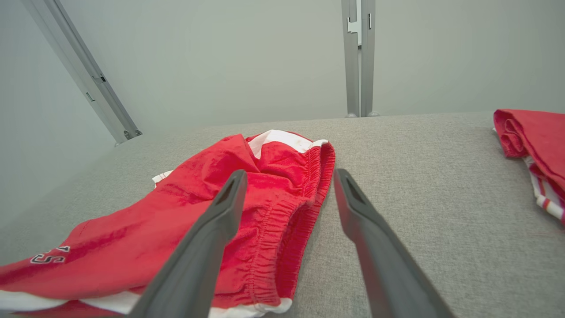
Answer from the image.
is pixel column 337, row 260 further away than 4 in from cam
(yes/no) Yes.
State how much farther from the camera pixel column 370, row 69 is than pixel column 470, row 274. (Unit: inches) 17.6 in.
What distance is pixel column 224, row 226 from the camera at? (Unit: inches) 3.2 in.
